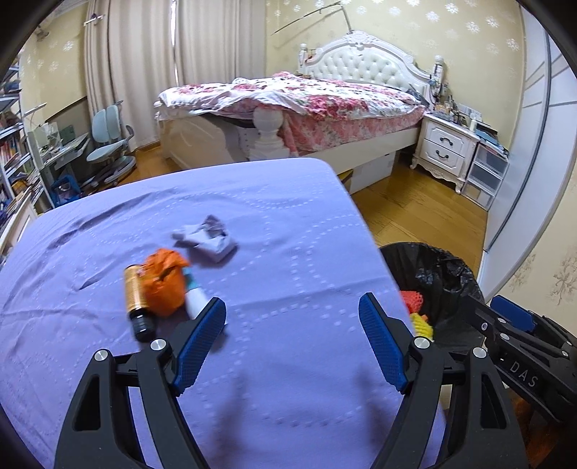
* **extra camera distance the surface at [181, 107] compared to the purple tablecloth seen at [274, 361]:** 32.9 in
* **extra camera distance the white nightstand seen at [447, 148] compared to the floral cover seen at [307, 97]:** 26.6 in
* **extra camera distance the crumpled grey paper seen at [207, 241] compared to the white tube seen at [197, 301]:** 1.6 in
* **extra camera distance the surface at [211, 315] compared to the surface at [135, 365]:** 1.5 in
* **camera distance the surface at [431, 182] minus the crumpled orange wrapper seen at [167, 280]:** 56.9 in
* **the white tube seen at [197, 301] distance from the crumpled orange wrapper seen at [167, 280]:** 1.1 in
